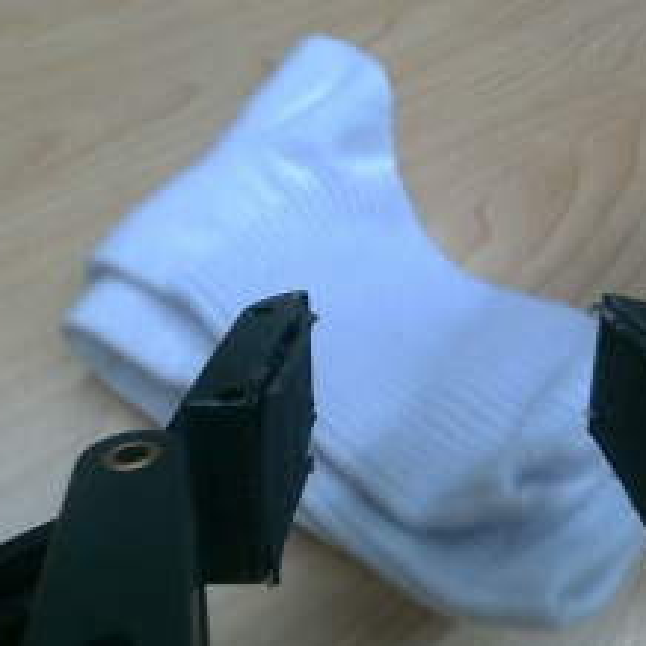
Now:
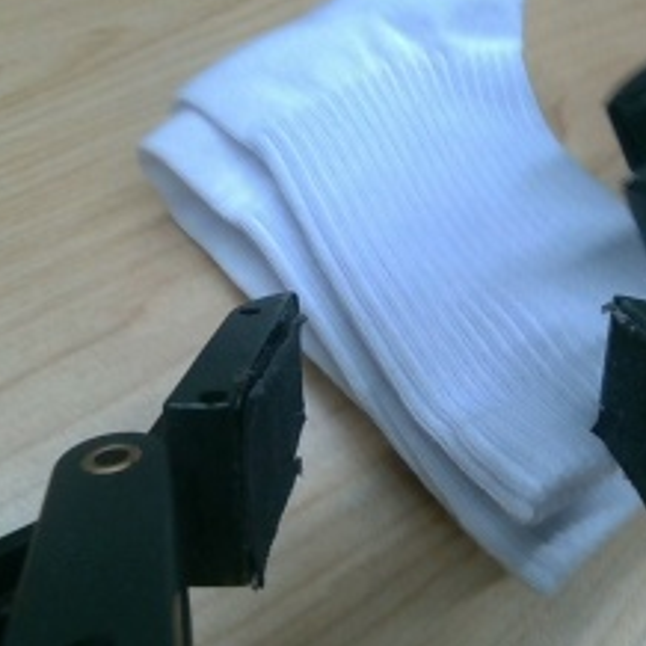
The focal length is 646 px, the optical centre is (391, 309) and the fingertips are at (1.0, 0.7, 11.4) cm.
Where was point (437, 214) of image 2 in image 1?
[357, 334]
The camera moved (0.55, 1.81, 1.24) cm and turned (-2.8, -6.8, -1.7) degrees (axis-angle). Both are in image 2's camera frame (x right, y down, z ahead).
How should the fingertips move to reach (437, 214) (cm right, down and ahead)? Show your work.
In image 1: (357, 334)
Lens distortion: small
With the camera's turn undone = (357, 334) rotated by (2.8, 6.8, 1.7) degrees = (434, 303)
Disparity in y = 303 - 214 = 89 px
Pixels from centre = 303 - 309 = -6 px
Depth = (focal length * move down - pixels from centre * move ahead) / disparity = (646 * 1.81 - (-6) * 1.24) / 89 = (1169.26 - (-7.44)) / 89 = 1176.7 / 89 = 13.2 cm
Right of the camera = (x - centre x) * depth / focal length = (437 - 391) * 13.2 / 646 = 0.9 cm
Down from the camera = (y - centre y) * depth / focal length = (214 - 309) * 13.2 / 646 = -1.9 cm
From the fingertips = (right, down, depth) - fingertips = (0.9, -1.9, 13.2) - (1.0, 0.7, 11.4) = (-0.1, -2.6, 1.8) cm
Between the fingers? no
